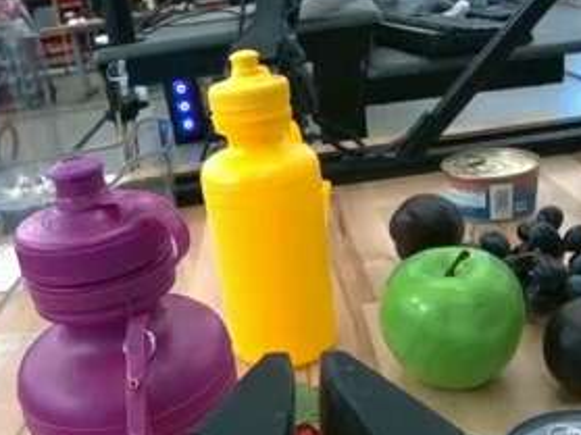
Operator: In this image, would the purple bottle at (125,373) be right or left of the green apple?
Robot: left
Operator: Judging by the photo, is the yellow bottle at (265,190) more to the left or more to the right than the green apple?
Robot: left
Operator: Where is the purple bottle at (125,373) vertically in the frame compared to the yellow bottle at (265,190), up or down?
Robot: down
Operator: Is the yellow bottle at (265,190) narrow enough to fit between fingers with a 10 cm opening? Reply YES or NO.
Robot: YES
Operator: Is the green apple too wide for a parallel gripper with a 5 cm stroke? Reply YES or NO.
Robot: YES
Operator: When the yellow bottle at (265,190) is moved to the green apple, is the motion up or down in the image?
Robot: down
